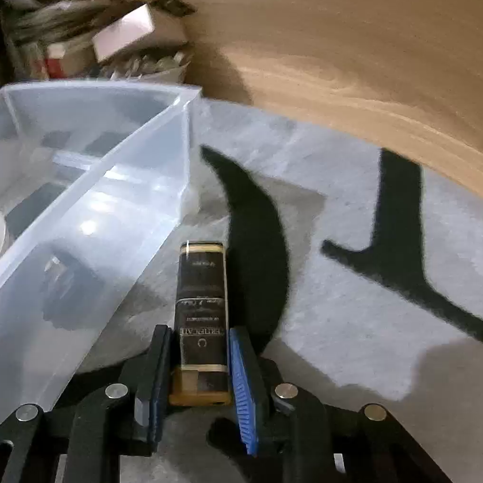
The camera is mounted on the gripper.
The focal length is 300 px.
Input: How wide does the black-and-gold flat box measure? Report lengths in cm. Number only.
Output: 2.2
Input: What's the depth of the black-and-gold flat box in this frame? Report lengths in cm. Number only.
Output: 12.1
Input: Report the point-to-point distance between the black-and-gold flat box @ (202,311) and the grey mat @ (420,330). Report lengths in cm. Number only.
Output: 12.0
